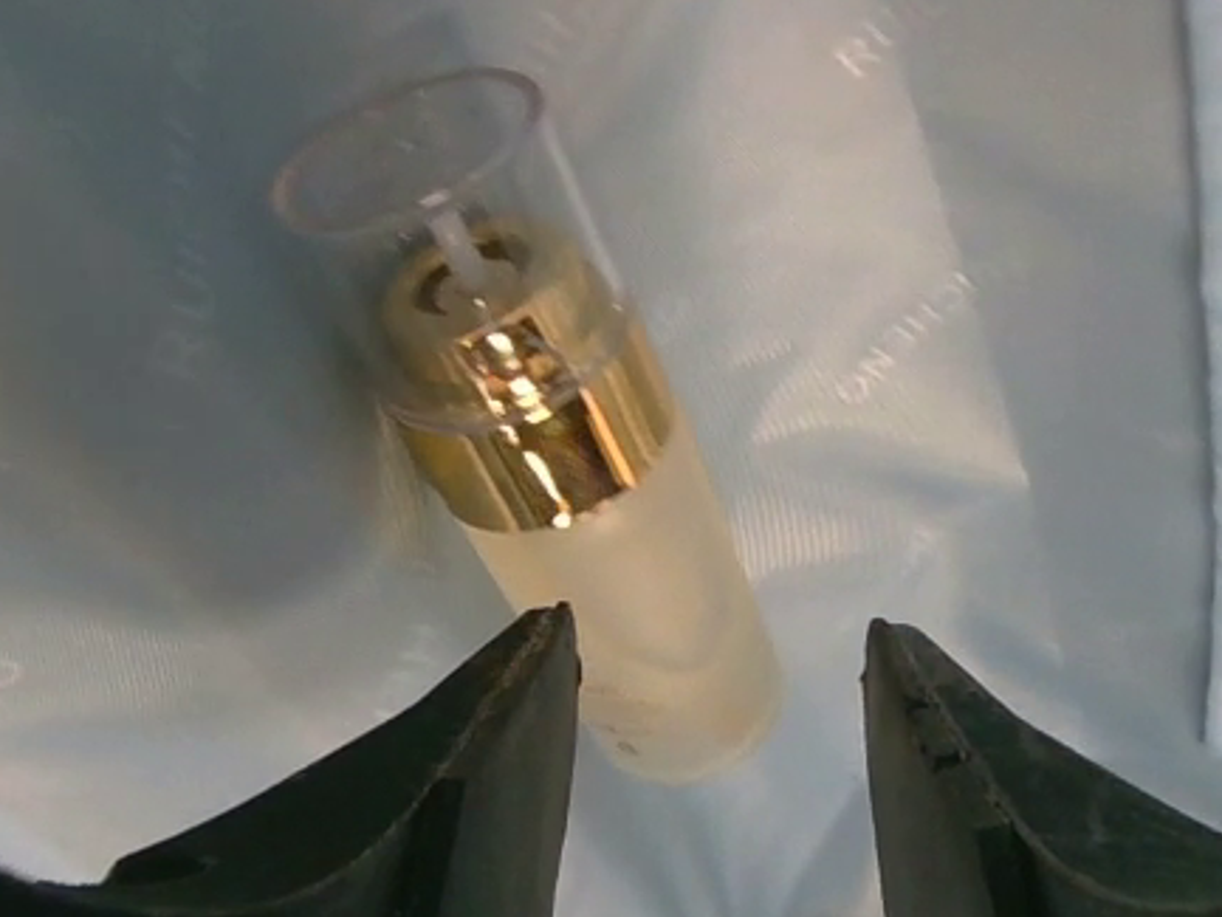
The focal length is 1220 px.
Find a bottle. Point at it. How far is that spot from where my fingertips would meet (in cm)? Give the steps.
Where the fingertips would meet: at (710, 649), depth ≈ 14.9 cm
Bottle: at (500, 339), depth ≈ 14.7 cm
Forward = object depth - fingertip depth = 14.7 - 14.9 = -0.2 cm
Right of the fingertips ≈ -2.5 cm
Down from the fingertips ≈ -3.7 cm
Total distance = √(forward² + right² + down²) = √((-0.2)² + (-2.5)² + (-3.7)²) = 4.5 cm
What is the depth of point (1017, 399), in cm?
23.8
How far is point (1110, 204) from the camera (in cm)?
19.4
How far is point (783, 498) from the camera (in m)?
0.24
